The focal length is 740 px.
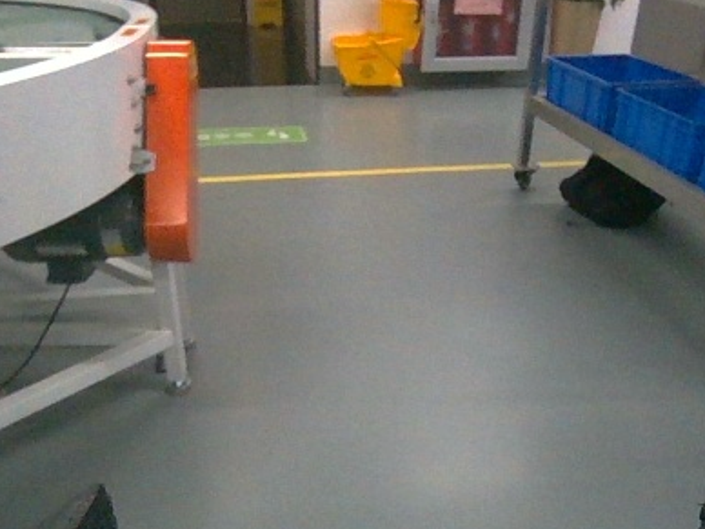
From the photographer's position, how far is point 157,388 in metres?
1.80

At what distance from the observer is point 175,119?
144.6 cm

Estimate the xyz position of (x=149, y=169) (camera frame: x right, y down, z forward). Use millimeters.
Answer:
(-388, -179, 1432)

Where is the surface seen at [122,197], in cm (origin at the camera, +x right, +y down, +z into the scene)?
(-44.3, -12.8, 143.5)

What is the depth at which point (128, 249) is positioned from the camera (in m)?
1.46

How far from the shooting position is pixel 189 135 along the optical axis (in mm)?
1468

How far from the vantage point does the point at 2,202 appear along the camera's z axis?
3.637 feet

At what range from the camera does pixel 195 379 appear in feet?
6.03

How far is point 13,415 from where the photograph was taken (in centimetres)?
145.2

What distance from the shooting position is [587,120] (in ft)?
8.43

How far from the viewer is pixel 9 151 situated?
3.621 ft
